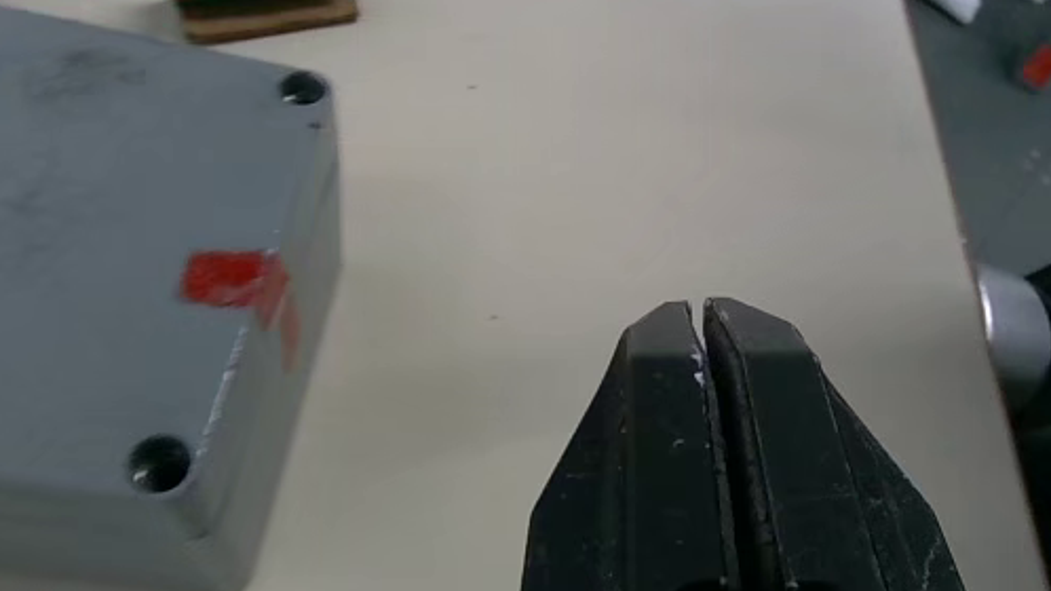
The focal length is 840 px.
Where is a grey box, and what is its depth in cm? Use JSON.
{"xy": [142, 237], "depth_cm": 12.0}
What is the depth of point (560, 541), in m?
0.064
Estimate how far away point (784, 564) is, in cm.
5.9
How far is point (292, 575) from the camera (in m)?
0.139
